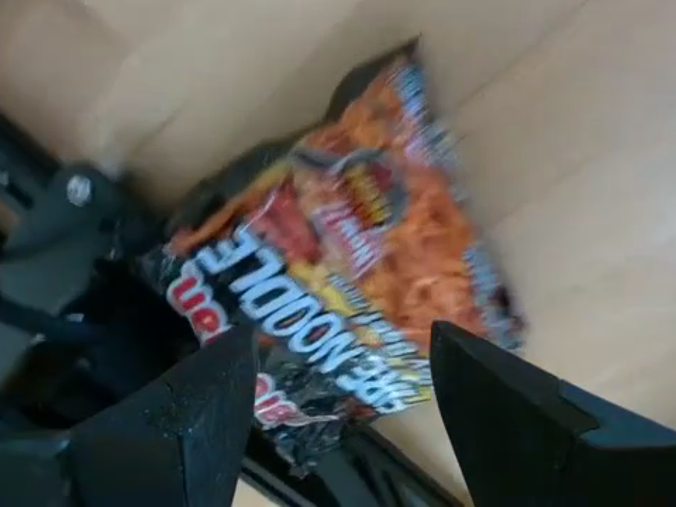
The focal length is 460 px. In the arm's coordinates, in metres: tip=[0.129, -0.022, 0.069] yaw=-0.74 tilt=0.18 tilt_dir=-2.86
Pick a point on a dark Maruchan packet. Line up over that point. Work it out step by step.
Dark Maruchan packet: pixel (321, 252)
Where the gripper would land: (343, 266)
Gap right in the image ≈ -0.008 m
Gap up in the image ≈ 0.004 m
Image right, in the arm's axes = (cos(yaw), sin(yaw)) = (cos(-0.74), sin(-0.74)) = (0.738, -0.674)
Image up, in the arm's axes = (-sin(yaw), cos(yaw)) = (0.674, 0.738)
Move = gap right · image right + gap up · image up = -0.008 · (0.738, -0.674) + 0.004 · (0.674, 0.738) = (-0.003, 0.008) m
Target = tip + move = (0.129, -0.022) + (-0.003, 0.008) = (0.126, -0.014) m
Distance to move = √((-0.003)² + 0.008²) = 0.009 m
Already lined up (within 0.02 m)? 0.009 < 0.02, so yes
